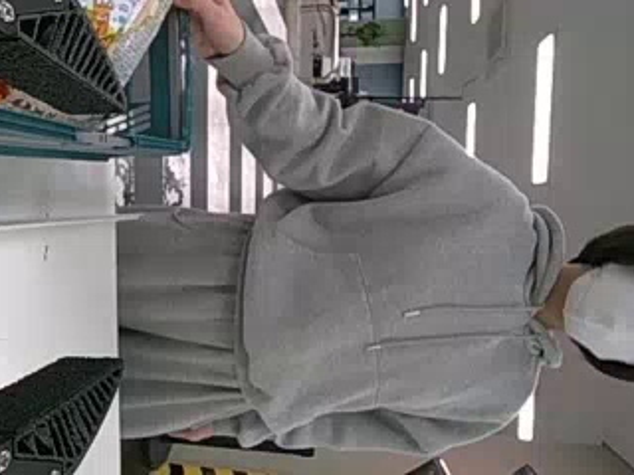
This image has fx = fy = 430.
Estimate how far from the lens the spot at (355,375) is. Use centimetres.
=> about 60.5 cm
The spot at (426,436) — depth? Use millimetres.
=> about 710 mm
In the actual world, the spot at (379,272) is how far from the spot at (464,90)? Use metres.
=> about 6.841 m
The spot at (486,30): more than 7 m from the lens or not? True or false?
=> false
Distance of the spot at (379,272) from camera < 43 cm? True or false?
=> false
